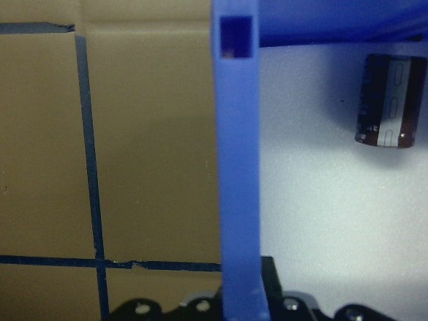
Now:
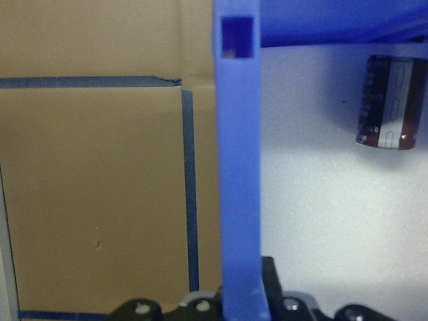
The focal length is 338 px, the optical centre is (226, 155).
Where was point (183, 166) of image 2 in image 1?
[80, 112]
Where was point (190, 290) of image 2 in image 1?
[93, 234]
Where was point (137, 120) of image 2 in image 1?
[35, 66]
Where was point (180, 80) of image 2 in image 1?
[73, 25]
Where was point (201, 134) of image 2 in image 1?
[96, 81]
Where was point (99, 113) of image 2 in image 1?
out of view
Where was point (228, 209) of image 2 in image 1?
moved
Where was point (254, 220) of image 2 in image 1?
moved
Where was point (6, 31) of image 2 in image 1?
out of view
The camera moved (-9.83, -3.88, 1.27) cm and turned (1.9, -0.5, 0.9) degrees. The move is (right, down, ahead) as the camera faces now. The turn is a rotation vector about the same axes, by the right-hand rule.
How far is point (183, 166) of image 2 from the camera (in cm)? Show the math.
Match in image 1: (80, 112)
Lens distortion: small
Without the rotation = (80, 112) rotated by (-1.9, 0.5, -0.9) degrees = (83, 126)
Parallax in x = 83 - 183 = -100 px
Pixels from centre = 83 - 226 = -143 px
Depth = (focal length × move right - pixels from centre × move ahead) / parallax = (338 × (-9.83) - (-143) × 1.27) / (-100) = (-3322.54 - (-181.61)) / (-100) = -3140.93 / (-100) = 31.4 cm
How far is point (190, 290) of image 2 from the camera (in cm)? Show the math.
Match in image 1: (93, 234)
Lens distortion: small
Without the rotation = (93, 234) rotated by (-1.9, 0.5, -0.9) degrees = (97, 248)
Parallax in x = 97 - 190 = -93 px
Pixels from centre = 97 - 226 = -129 px
Depth = (focal length × move right - pixels from centre × move ahead) / parallax = (338 × (-9.83) - (-129) × 1.27) / (-93) = (-3322.54 - (-163.83)) / (-93) = -3158.71 / (-93) = 34.0 cm
